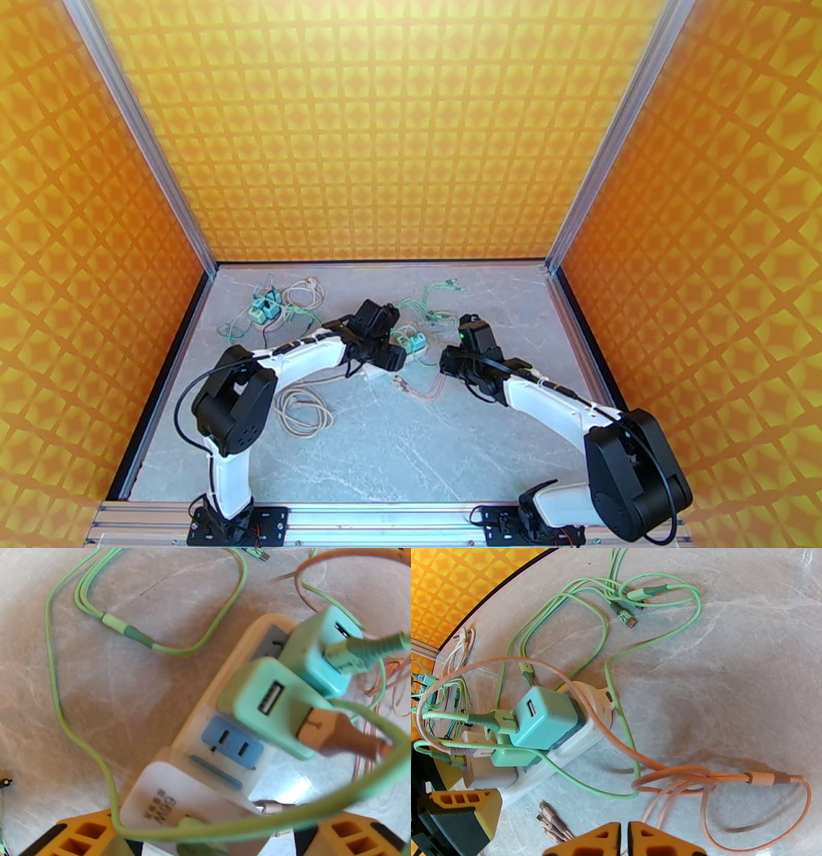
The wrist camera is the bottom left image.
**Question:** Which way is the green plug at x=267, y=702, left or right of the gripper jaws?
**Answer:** The green plug at x=267, y=702 is positioned to the gripper's right.

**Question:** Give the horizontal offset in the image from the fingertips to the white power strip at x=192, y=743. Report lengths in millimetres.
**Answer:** Taken left-right from the claw, the white power strip at x=192, y=743 is located 14 millimetres to the left.

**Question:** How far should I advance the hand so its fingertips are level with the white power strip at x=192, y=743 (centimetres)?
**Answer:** Looking down the gripper's axis, the fingertips are behind the white power strip at x=192, y=743 by 3.6 centimetres.

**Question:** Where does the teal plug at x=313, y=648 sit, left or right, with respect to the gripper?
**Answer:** Relative to my fingers, the teal plug at x=313, y=648 is on my right.

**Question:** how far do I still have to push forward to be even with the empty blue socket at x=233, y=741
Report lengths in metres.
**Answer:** The fingertips would draw even with the empty blue socket at x=233, y=741 after a forward move of 0.038 metres.

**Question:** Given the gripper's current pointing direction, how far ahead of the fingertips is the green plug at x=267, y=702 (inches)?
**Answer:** Ignoring sideways offset, the green plug at x=267, y=702 is ahead of the fingertips along the approach axis by 0.5 inches.

